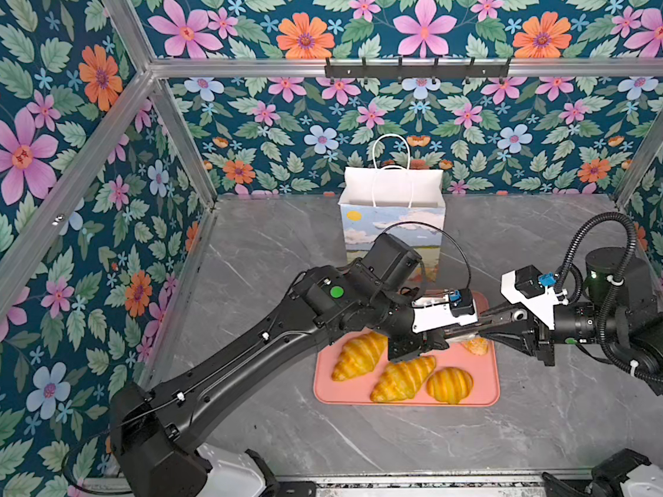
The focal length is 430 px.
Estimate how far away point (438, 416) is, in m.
0.858
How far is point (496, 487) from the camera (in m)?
0.786
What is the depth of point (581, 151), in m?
1.148
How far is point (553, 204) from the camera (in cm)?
122.1
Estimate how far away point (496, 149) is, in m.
1.150
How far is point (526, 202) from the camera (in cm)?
123.5
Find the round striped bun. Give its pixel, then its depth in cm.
(450, 384), 84.5 cm
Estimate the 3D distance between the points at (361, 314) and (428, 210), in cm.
38.0
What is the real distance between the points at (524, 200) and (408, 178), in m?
0.472
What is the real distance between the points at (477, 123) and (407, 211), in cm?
38.0
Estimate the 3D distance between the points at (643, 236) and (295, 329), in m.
1.067
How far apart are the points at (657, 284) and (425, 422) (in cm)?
70.6
